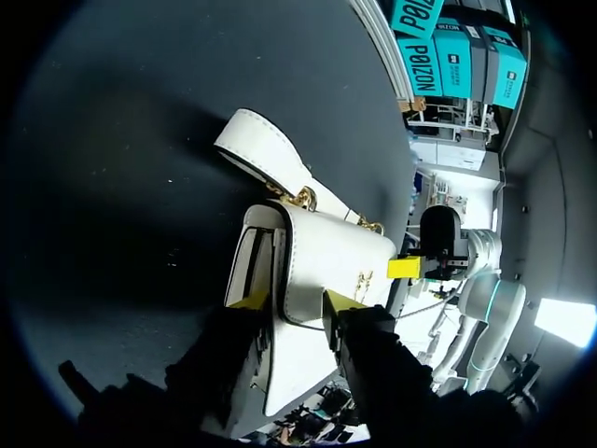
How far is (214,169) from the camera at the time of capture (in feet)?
0.32

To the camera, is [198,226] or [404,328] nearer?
[198,226]

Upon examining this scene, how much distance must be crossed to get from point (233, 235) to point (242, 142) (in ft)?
0.20

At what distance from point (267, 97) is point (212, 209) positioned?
8.1 cm

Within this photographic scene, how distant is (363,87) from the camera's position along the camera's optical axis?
8.62 inches

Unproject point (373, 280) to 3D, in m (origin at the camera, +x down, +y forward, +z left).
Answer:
(0.058, 0.181, -0.075)

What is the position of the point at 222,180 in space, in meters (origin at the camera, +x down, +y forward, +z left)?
(-0.023, 0.102, 0.042)

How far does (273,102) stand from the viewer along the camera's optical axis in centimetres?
11.6

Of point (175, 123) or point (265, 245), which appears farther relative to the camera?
point (265, 245)

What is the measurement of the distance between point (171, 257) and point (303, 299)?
7.4 cm

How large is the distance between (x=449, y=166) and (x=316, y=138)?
470.2 centimetres

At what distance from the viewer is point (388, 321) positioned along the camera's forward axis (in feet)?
0.24

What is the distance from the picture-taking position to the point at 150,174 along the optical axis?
0.231 feet

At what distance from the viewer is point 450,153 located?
2897mm

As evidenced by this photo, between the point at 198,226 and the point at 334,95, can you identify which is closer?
the point at 198,226

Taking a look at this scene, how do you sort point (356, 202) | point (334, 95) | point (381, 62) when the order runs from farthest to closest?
1. point (381, 62)
2. point (356, 202)
3. point (334, 95)

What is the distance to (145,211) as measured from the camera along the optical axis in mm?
72

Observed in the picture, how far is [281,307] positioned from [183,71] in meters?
0.13

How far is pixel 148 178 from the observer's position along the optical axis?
0.07 metres

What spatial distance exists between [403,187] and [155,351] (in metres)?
0.61

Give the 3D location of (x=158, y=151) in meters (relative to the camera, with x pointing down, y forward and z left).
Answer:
(-0.033, 0.071, 0.065)

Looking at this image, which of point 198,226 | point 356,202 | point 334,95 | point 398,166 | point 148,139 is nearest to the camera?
point 148,139

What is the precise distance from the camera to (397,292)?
95.1 cm
